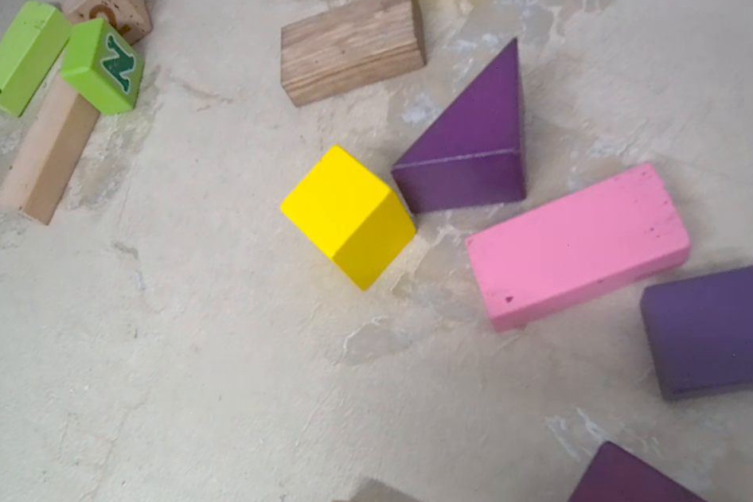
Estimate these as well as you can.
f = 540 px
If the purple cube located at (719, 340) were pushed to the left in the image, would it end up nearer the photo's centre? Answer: Yes
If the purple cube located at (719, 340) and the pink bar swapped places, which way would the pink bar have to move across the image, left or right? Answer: Right
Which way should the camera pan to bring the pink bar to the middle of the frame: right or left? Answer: Right
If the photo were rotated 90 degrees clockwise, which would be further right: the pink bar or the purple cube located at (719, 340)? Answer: The pink bar
